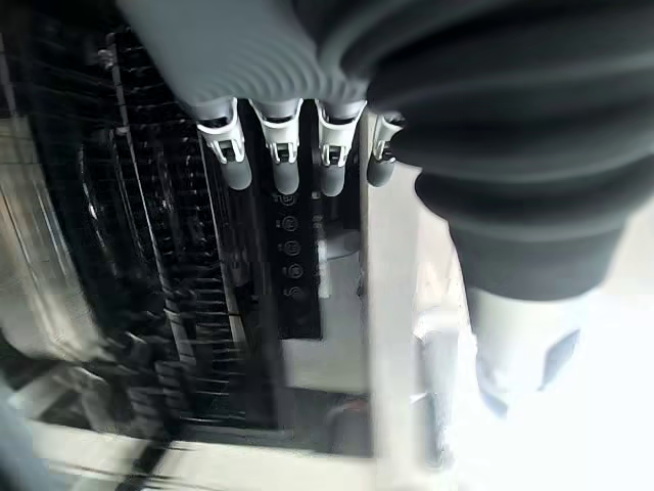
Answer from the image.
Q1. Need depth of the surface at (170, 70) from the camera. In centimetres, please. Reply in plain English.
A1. The surface at (170, 70) is at a depth of 7.6 centimetres.

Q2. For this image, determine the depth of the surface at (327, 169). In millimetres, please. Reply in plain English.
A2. The surface at (327, 169) sits 154 millimetres from the camera.

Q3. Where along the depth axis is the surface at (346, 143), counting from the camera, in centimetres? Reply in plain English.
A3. The depth of the surface at (346, 143) is 13.7 centimetres.

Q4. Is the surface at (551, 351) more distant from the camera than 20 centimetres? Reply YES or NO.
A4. NO

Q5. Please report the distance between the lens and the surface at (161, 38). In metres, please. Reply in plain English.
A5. Relative to the camera, the surface at (161, 38) sits at a depth of 0.067 metres.

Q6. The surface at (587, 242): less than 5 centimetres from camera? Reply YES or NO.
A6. NO

